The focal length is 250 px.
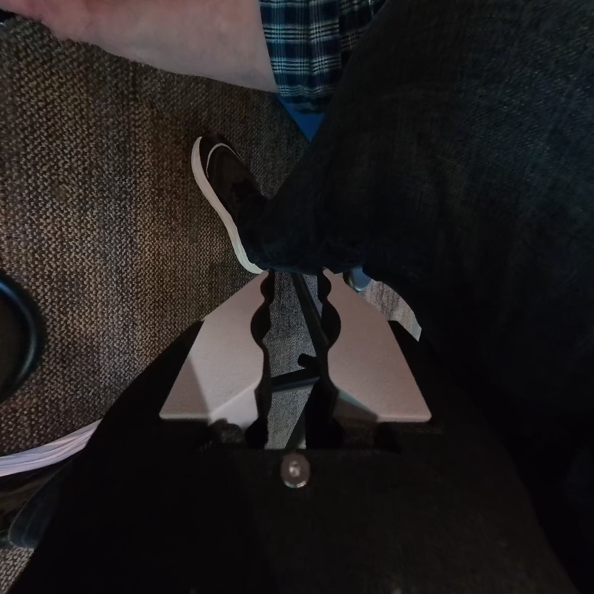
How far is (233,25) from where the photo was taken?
0.207 m

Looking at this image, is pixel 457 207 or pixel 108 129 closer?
pixel 457 207

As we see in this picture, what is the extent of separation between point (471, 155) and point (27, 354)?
544 mm

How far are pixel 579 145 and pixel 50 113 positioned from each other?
0.564m

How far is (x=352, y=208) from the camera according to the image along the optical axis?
8.20 inches

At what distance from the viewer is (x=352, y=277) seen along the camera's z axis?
1.022m

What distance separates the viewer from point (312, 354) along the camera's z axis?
93.1 centimetres

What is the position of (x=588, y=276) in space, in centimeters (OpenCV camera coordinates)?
(11.9, -0.8, 10.2)

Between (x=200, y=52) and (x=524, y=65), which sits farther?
(x=200, y=52)

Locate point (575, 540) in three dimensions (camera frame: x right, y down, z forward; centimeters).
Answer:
(14.1, 12.3, 12.6)

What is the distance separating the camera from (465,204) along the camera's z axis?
0.127 metres

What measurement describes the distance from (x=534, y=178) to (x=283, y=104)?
0.724 meters

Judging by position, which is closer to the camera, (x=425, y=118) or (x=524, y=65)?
(x=524, y=65)

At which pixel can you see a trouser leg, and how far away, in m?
(417,193), 0.148 m

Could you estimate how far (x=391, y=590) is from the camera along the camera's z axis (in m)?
0.036

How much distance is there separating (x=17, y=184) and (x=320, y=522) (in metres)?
0.524

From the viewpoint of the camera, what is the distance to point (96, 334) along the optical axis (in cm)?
43.1

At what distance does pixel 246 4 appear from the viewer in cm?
19.7
